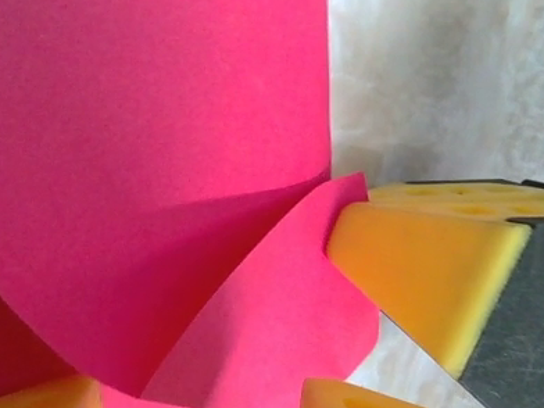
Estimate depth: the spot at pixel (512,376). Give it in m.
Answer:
0.113 metres
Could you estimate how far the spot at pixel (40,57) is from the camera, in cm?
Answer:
7.1 centimetres
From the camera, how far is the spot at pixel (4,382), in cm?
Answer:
7.9 centimetres
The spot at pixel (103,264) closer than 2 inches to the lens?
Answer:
no
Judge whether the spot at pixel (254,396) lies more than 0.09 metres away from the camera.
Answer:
yes
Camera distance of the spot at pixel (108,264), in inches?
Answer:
3.5 inches
